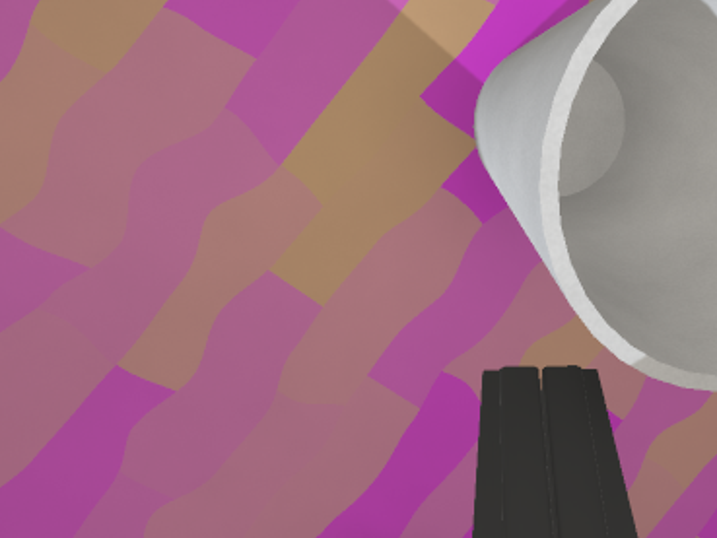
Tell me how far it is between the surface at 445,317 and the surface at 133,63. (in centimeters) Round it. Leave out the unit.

12

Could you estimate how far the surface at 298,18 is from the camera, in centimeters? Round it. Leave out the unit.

17

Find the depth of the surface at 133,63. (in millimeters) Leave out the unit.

179

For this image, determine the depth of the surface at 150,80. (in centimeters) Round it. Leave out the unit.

18

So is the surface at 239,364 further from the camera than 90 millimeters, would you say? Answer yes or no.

yes

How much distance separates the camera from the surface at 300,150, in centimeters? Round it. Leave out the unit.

19

